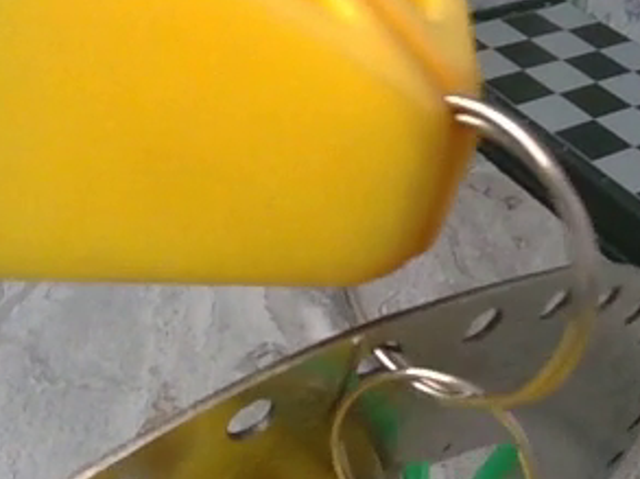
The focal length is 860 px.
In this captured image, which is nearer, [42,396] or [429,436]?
[429,436]

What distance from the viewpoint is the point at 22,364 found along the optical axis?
463 millimetres

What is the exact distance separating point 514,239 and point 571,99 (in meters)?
0.13

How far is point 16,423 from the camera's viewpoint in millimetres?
433

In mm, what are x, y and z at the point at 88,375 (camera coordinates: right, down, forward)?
(-121, 71, 458)

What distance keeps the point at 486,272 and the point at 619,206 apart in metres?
0.09

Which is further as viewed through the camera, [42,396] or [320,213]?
[42,396]

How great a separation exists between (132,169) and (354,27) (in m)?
0.02

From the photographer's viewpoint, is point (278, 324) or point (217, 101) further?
point (278, 324)

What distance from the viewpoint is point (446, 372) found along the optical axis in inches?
4.02

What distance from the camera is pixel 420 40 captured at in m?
0.06

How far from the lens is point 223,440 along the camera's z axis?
8.9cm

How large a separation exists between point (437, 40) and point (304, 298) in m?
0.44

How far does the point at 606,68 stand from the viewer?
65.3 centimetres

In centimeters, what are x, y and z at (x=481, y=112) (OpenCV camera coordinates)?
(1.1, -0.9, 6.0)

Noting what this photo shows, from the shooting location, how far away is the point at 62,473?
0.41m

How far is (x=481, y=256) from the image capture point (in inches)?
21.16
